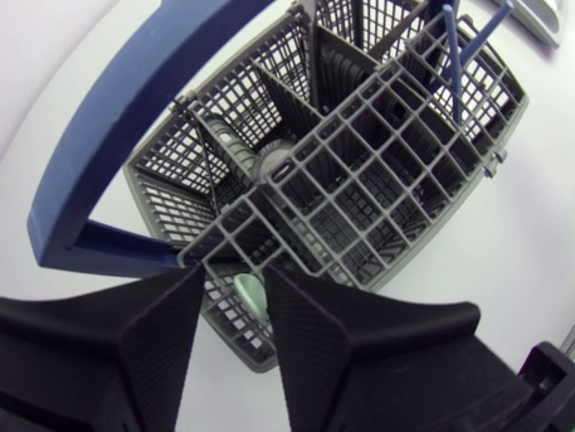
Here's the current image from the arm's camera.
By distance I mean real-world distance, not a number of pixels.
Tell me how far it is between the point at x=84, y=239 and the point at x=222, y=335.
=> 3.2 inches
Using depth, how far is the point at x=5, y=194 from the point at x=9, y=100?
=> 8.1 inches
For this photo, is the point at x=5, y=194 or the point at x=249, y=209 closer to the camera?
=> The point at x=249, y=209
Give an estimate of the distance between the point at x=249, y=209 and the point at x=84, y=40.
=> 21.9 inches
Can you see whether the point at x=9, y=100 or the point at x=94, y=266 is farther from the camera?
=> The point at x=9, y=100
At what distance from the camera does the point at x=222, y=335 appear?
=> 5.0 inches
